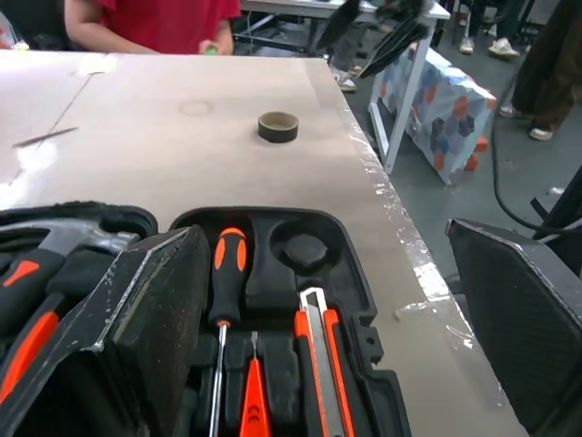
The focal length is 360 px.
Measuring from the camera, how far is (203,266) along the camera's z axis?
0.096m

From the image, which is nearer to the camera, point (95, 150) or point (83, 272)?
point (83, 272)

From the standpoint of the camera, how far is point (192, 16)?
87.4 cm

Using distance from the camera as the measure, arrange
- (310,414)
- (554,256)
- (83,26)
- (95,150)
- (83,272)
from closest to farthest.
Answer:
(554,256)
(310,414)
(83,272)
(95,150)
(83,26)

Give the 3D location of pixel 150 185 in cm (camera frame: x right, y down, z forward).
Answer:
(-13.3, -3.2, 34.1)

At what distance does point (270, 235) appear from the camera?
278 millimetres

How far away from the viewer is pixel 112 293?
6.1 centimetres

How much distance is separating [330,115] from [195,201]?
24.6cm

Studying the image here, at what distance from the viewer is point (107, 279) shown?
6.4cm

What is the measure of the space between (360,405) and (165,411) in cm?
15.6

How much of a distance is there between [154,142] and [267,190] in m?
0.147

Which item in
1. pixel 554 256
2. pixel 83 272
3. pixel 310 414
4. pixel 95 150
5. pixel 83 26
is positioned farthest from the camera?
pixel 83 26

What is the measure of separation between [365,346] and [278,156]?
0.248m

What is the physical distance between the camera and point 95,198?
12.58 inches

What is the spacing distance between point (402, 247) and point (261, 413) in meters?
0.189

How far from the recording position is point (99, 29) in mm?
817

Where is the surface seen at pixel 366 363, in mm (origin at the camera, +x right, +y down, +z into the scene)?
(43, 82, 203)

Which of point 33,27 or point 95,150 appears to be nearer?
point 95,150

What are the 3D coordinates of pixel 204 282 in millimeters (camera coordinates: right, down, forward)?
(-23, 17, 95)

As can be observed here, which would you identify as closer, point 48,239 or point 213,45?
point 48,239

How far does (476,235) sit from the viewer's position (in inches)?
3.37

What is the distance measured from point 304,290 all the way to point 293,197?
0.411 ft

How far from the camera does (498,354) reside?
76 mm
